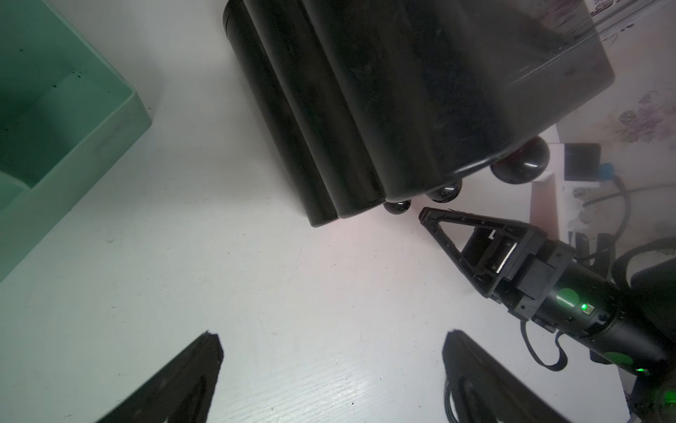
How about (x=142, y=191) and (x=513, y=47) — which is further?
(x=142, y=191)

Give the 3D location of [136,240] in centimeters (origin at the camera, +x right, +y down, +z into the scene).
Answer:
(-15.6, 2.3, 18.6)

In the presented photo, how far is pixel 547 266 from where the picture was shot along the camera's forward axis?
184 mm

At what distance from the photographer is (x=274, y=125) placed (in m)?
0.21

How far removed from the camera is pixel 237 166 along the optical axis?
0.745 feet

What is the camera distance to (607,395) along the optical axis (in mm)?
435

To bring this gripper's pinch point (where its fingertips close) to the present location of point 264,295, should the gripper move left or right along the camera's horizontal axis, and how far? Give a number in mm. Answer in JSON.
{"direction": "left", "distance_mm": 64}

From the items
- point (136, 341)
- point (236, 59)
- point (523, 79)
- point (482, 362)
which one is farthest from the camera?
point (236, 59)

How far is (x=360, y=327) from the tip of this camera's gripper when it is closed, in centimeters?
17.4

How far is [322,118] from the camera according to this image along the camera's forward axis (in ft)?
0.50

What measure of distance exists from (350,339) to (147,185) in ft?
0.75

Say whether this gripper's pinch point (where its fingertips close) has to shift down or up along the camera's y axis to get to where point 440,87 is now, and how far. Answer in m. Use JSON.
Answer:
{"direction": "up", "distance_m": 0.095}

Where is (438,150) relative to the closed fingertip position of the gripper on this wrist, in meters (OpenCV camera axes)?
(0.042, -0.073, 0.001)

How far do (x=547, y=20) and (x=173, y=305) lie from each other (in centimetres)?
29.6

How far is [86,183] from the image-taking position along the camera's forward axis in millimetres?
172

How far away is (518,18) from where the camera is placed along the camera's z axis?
108 millimetres

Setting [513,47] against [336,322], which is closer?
[513,47]

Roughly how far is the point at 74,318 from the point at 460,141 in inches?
10.29

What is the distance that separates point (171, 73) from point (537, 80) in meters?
0.27

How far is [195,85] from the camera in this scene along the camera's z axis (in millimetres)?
223

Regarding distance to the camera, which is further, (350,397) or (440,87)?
(350,397)

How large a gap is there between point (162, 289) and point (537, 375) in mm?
511

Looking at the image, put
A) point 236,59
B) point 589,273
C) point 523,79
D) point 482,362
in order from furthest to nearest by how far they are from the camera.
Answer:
point 236,59
point 589,273
point 523,79
point 482,362

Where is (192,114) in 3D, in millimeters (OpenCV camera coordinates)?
(-130, -81, 218)

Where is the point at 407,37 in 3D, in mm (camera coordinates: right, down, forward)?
(30, -64, 95)

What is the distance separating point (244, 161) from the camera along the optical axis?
23.0 centimetres

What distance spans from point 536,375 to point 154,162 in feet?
1.83
